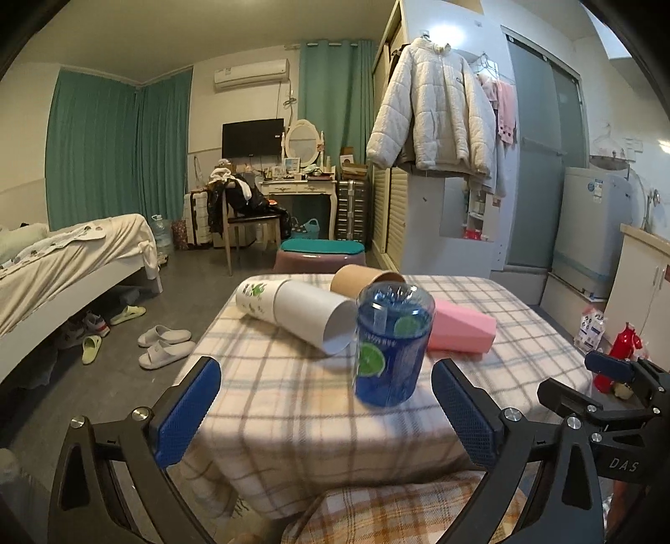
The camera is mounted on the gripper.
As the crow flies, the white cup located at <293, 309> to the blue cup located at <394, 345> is 0.149 metres.
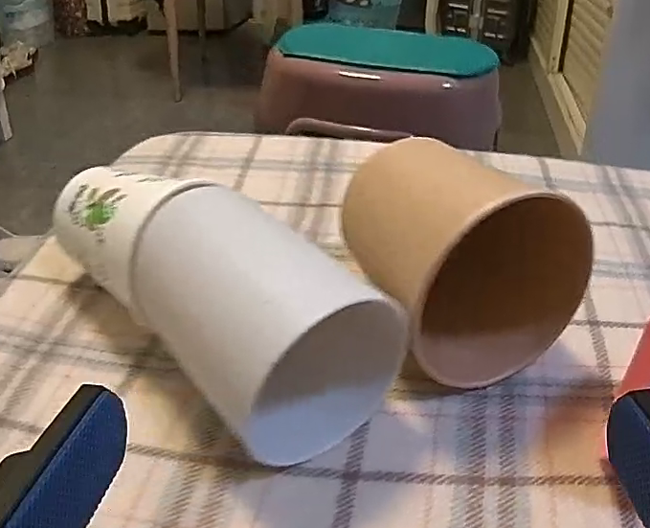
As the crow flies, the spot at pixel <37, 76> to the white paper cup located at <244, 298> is 2.390 metres.
